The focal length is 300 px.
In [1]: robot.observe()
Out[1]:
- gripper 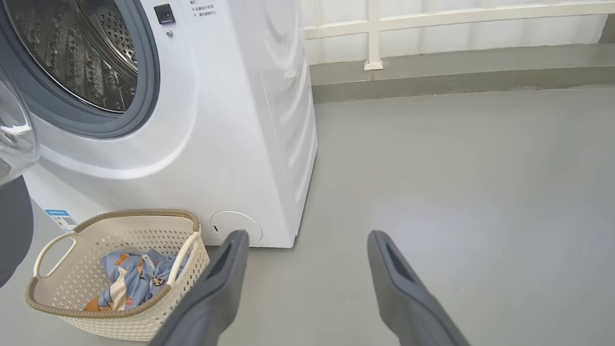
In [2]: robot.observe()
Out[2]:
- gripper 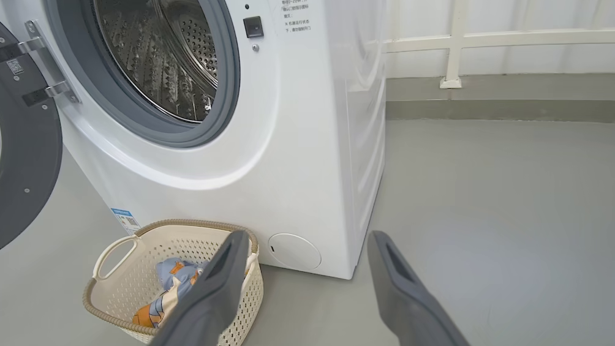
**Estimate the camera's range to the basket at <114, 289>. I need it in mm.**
520

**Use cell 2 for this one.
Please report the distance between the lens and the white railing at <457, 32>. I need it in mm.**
1009

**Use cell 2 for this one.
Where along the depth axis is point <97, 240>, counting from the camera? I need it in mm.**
795

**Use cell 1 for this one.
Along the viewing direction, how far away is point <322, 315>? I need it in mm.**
493

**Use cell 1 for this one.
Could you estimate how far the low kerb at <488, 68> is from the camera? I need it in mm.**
1057

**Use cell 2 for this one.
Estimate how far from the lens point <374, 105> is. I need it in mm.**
602

